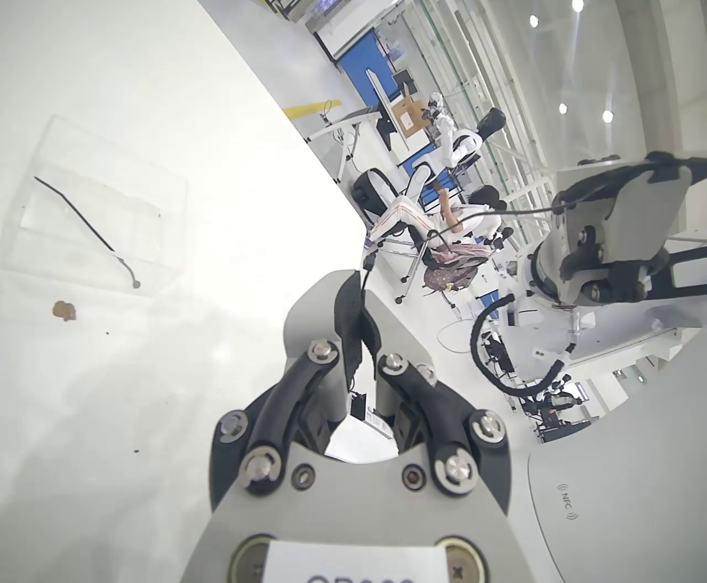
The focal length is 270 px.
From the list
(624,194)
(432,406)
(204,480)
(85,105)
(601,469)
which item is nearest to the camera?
(432,406)

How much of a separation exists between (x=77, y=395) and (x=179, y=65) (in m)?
0.425

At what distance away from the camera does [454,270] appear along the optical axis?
2454 millimetres

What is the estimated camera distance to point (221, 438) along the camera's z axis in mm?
66

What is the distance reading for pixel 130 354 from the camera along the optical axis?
0.172 meters

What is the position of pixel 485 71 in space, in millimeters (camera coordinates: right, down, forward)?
(2310, -4061, 4619)

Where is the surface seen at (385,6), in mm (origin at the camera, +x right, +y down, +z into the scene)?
(405, -4574, 3934)

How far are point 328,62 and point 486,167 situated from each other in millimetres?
3652

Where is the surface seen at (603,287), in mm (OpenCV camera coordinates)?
(128, -2, 132)

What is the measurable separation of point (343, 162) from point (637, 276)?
267.3 centimetres

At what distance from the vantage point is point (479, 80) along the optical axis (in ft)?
15.589

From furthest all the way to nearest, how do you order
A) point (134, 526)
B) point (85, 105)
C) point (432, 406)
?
point (85, 105) > point (134, 526) > point (432, 406)

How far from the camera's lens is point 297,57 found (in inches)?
126.76

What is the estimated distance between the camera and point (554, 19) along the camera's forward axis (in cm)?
342.3

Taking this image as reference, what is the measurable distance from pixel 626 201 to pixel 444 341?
343.6 centimetres

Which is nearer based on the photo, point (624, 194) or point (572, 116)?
point (624, 194)

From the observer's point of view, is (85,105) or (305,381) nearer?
(305,381)

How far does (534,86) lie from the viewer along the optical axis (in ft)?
14.221

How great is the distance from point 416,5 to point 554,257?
6.497 metres

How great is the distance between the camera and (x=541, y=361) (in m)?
0.240

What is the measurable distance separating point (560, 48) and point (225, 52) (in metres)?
5.666

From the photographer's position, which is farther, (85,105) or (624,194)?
(85,105)

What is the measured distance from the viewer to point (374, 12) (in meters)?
4.009
